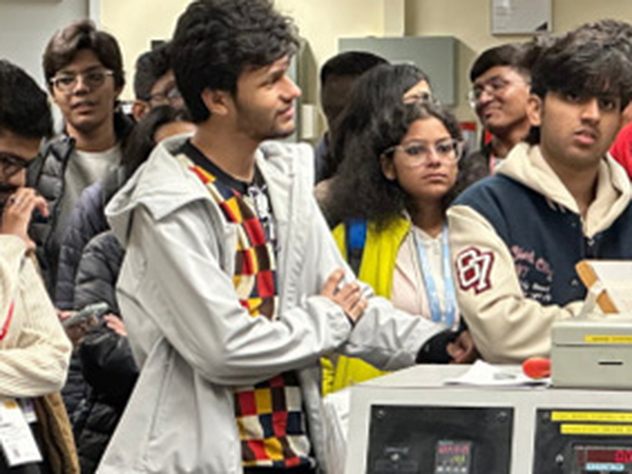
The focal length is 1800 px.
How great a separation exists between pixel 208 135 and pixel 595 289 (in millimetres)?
1071

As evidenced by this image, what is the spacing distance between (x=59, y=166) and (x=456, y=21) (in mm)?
3815

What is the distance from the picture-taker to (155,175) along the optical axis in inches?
124

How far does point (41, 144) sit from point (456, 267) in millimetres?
1830

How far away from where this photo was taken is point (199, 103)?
3.26m

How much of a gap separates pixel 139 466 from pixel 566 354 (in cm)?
118

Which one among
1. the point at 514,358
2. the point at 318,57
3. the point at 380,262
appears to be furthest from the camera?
the point at 318,57

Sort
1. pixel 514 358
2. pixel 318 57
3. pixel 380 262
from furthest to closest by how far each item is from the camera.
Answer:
pixel 318 57, pixel 380 262, pixel 514 358

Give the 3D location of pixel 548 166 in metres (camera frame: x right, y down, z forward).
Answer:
(0.41, -0.12, 3.14)

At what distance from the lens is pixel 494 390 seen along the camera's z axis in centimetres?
217

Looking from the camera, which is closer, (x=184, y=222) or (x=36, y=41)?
(x=184, y=222)

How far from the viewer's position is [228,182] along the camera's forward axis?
3.22 metres

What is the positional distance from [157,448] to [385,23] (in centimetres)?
521

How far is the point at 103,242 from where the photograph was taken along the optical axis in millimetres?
4128

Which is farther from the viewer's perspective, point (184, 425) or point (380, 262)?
point (380, 262)

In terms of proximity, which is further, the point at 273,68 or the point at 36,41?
the point at 36,41

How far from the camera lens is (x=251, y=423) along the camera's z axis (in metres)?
3.15

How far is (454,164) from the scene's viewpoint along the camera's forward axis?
3.91m

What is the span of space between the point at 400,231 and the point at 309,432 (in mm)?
757

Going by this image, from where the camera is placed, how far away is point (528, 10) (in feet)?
26.4

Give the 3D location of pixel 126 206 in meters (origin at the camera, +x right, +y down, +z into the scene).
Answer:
(-0.33, -0.05, 3.15)

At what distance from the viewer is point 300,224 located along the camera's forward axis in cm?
324

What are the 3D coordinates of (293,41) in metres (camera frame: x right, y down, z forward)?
(-0.04, -0.36, 3.34)
